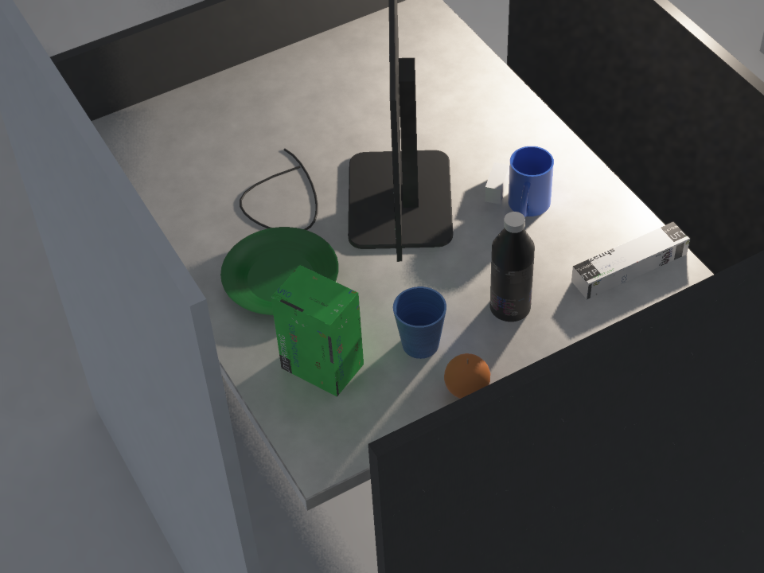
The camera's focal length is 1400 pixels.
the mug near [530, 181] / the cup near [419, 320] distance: 0.30m.
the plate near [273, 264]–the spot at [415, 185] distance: 0.26m.
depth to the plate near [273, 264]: 2.24m.
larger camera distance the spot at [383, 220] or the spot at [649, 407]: The spot at [383, 220].
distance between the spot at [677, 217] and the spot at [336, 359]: 0.89m.
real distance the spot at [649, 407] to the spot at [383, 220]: 0.70m.
